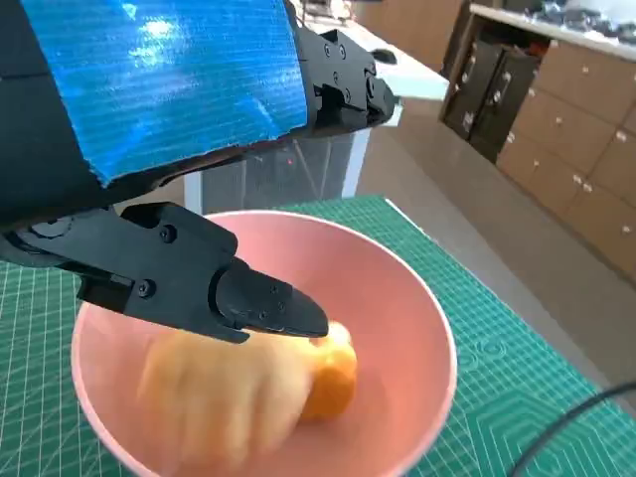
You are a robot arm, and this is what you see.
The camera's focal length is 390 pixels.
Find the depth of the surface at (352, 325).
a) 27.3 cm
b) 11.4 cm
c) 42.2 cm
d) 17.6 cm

a) 27.3 cm

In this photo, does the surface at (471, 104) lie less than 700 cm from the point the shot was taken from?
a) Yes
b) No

a) Yes

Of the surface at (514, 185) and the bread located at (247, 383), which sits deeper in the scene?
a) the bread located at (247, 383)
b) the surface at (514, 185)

b) the surface at (514, 185)

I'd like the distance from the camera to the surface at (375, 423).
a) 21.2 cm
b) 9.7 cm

a) 21.2 cm

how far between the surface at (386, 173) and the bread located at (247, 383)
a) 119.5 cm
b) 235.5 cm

b) 235.5 cm

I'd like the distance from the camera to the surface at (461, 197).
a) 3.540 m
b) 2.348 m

b) 2.348 m

